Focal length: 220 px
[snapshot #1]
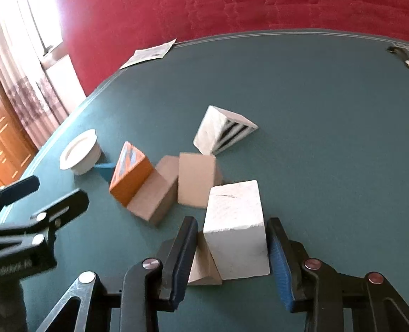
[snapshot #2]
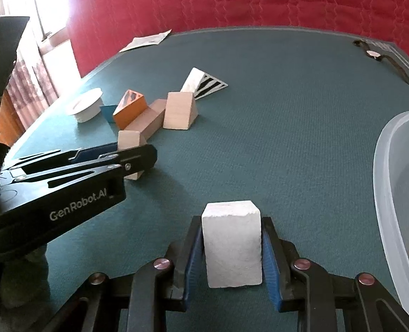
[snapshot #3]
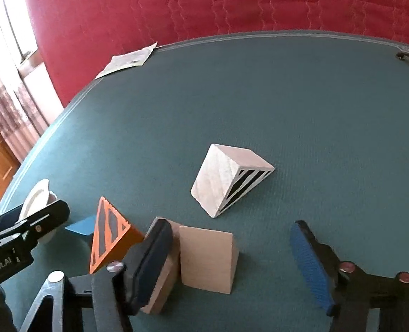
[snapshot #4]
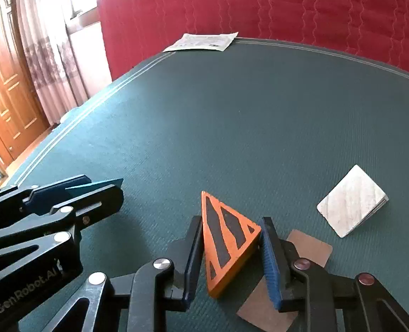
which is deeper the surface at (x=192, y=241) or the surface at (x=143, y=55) surface at (x=143, y=55)
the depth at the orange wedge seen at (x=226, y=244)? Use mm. 99
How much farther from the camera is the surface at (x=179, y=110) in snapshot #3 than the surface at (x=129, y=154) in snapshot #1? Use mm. 55
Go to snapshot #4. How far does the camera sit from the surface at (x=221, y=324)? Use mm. 95
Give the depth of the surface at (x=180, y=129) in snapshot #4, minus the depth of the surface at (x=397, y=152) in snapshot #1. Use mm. 88
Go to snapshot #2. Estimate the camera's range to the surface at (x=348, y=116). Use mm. 178
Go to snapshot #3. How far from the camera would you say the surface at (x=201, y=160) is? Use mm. 176
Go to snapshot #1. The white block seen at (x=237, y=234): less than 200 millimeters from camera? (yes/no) yes
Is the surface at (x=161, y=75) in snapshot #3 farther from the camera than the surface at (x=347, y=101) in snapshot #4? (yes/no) yes
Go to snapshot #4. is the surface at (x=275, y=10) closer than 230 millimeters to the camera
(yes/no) no
